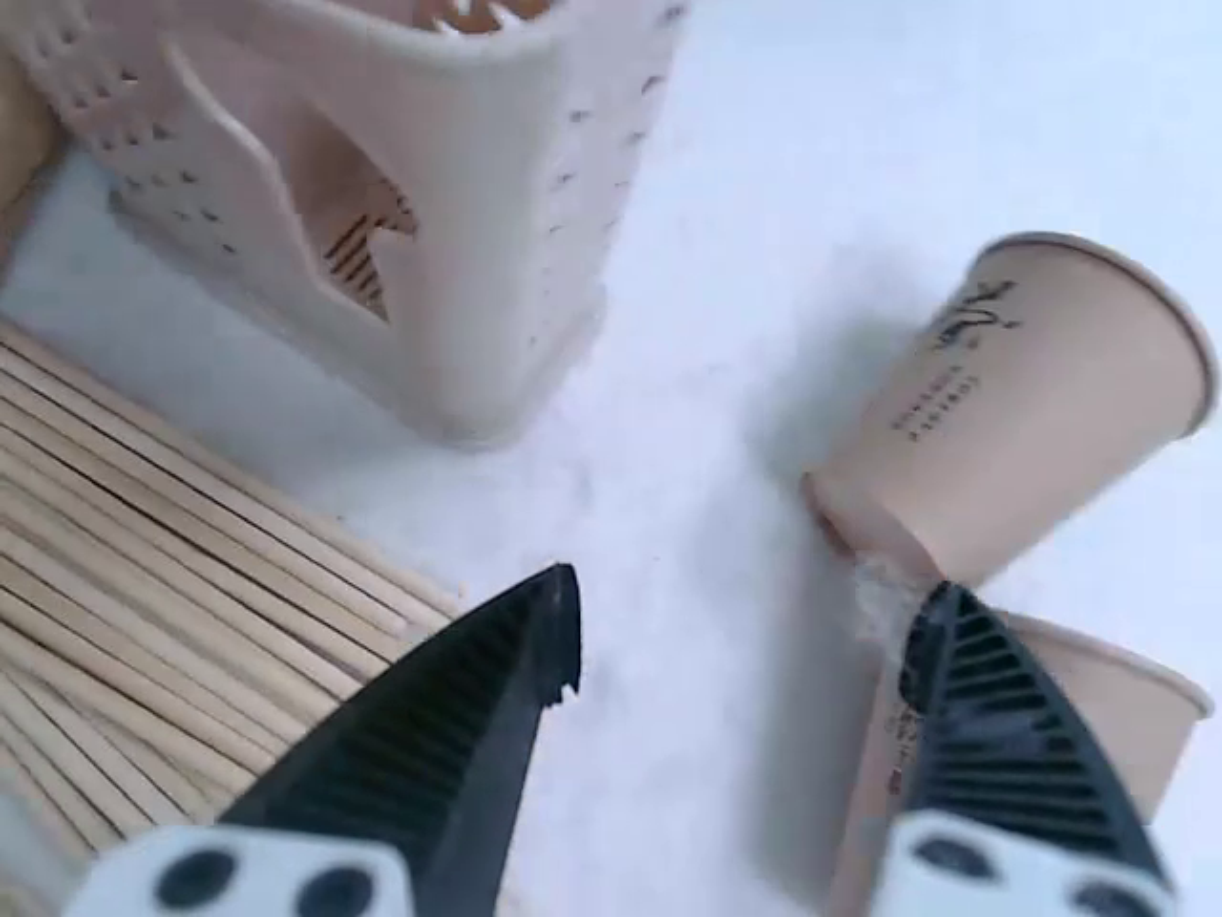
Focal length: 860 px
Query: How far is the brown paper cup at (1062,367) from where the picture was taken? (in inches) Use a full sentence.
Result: In this image, the depth of the brown paper cup at (1062,367) is roughly 8.4 in.
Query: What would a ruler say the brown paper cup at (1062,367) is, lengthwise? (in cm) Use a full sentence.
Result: The true length of the brown paper cup at (1062,367), not its pixel size, is 9.3 cm.
